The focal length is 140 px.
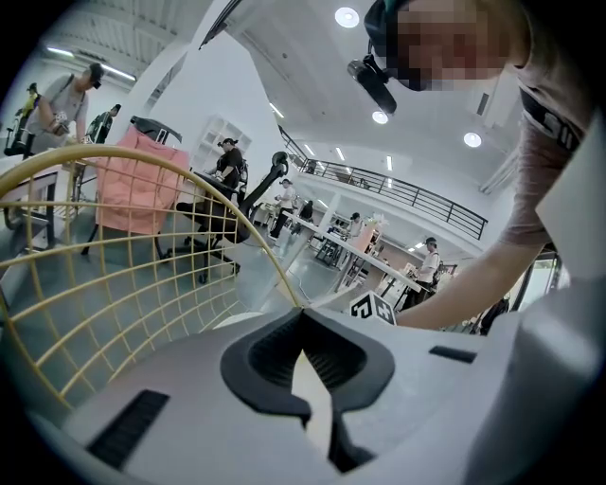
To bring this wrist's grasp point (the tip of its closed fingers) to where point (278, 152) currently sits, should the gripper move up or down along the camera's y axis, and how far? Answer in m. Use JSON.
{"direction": "up", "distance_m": 0.704}

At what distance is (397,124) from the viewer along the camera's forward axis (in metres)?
3.667

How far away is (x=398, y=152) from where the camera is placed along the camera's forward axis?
14.852 feet

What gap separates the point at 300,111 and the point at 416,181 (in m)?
6.065

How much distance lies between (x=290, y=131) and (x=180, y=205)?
8.119 m

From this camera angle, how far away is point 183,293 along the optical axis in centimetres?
72.5

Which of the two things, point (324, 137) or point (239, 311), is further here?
point (324, 137)

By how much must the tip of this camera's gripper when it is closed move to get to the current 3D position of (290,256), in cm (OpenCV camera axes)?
(-5.8, 2.6, 51.3)

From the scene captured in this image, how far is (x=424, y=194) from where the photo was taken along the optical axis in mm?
3916

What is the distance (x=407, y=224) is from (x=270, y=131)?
5174mm

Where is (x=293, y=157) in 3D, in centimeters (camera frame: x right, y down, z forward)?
(-38.4, -367.3, 595.1)

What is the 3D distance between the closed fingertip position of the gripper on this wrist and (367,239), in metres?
0.535

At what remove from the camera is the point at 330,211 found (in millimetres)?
5386

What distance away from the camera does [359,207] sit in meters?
5.370

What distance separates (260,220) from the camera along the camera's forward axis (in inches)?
166.17

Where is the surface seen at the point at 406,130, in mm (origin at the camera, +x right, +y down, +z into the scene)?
(3737, -3847, 3611)

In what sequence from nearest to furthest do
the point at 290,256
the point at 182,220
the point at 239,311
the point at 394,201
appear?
the point at 290,256
the point at 239,311
the point at 182,220
the point at 394,201

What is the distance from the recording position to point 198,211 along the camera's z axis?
33.21 inches

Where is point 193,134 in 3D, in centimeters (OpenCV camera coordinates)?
(-198.4, -190.4, 188.2)

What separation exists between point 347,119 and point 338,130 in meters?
0.714

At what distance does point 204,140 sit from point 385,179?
5.585 m

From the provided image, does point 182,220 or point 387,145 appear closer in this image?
point 182,220

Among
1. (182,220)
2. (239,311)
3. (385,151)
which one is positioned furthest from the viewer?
(385,151)

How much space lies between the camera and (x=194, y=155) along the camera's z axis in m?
2.076

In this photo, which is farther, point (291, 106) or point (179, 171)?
point (291, 106)

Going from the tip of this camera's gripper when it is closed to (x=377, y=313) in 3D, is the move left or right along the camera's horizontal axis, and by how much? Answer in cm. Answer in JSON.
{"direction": "right", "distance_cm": 11.9}

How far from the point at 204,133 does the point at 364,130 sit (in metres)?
5.634
